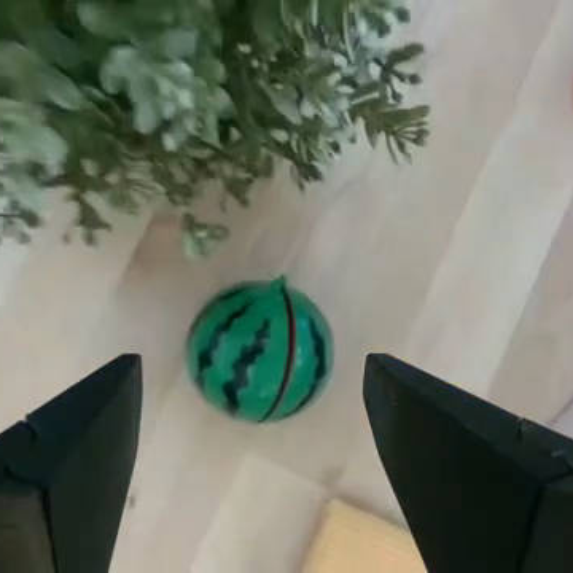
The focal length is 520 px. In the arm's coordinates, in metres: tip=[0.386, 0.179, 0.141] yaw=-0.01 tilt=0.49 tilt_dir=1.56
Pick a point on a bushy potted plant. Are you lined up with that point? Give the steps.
Bushy potted plant: at (113, 102)
Spot straight below the gripper: (238, 373)
Offset right in the picture ≈ -0.032 m
Offset up in the picture ≈ 0.063 m
Picture right, in the arm's axes = (cos(yaw), sin(yaw)) = (cos(-0.01), sin(-0.01)) = (1.000, -0.010)
Picture up, in the arm's axes = (-sin(yaw), cos(yaw)) = (0.010, 1.000)
Move = offset right × picture right + offset up × picture up = -0.032 × (1.000, -0.010) + 0.063 × (0.010, 1.000) = (-0.031, 0.063) m
New position = tip + move = (0.386, 0.179) + (-0.031, 0.063) = (0.355, 0.242) m
Length of the move = √((-0.031)² + 0.063²) = 0.070 m
Lined up (within 0.02 m)? 0.070 ≥ 0.02, so no
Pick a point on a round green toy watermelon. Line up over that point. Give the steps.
Round green toy watermelon: at (258, 350)
Spot straight below the gripper: (238, 373)
Offset right in the picture ≈ 0.008 m
Offset up in the picture ≈ 0.009 m
Picture right, in the arm's axes = (cos(yaw), sin(yaw)) = (cos(-0.01), sin(-0.01)) = (1.000, -0.010)
Picture up, in the arm's axes = (-sin(yaw), cos(yaw)) = (0.010, 1.000)
Move = offset right × picture right + offset up × picture up = 0.008 × (1.000, -0.010) + 0.009 × (0.010, 1.000) = (0.008, 0.009) m
New position = tip + move = (0.386, 0.179) + (0.008, 0.009) = (0.394, 0.188) m
Length of the move = √(0.008² + 0.009²) = 0.012 m
Lined up before the move (within 0.02 m)? 0.012 < 0.02, so yes
